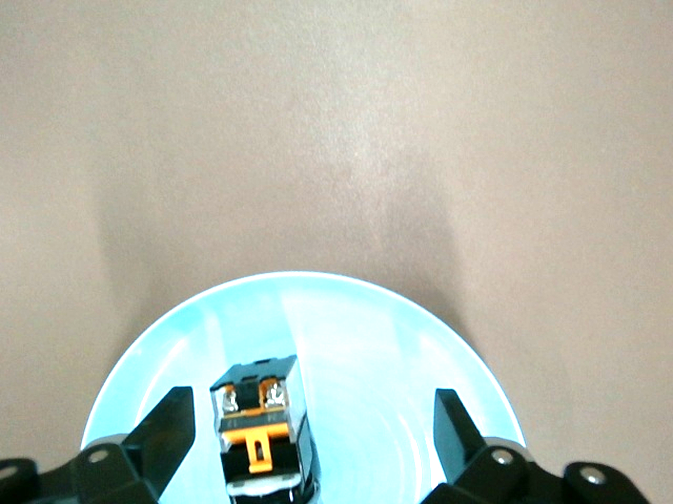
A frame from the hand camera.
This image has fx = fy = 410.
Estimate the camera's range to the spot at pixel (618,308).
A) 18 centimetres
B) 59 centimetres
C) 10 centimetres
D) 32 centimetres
A

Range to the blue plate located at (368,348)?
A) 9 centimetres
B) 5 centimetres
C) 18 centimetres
C

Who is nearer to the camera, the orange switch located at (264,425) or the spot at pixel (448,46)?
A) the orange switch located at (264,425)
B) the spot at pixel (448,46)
A

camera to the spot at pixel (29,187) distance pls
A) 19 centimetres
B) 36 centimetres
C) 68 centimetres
A

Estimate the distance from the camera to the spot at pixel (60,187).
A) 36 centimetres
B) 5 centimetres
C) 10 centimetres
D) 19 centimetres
D

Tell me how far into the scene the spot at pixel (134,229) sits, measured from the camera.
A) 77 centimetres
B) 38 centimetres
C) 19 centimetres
C

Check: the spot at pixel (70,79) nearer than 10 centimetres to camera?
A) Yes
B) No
B

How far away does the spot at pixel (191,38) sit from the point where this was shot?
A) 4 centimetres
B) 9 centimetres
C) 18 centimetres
C

